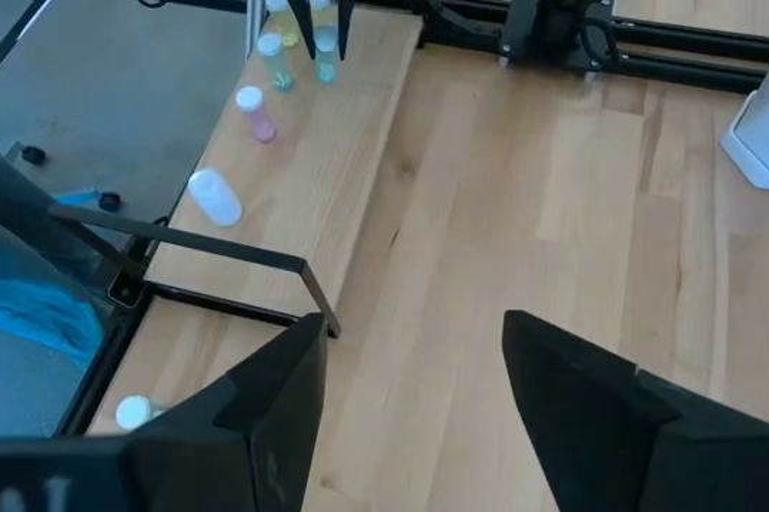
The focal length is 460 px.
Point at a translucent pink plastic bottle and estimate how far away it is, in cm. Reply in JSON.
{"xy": [250, 97], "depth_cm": 45.9}
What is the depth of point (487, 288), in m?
0.472
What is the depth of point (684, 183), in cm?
50.2
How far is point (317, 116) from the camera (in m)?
0.524
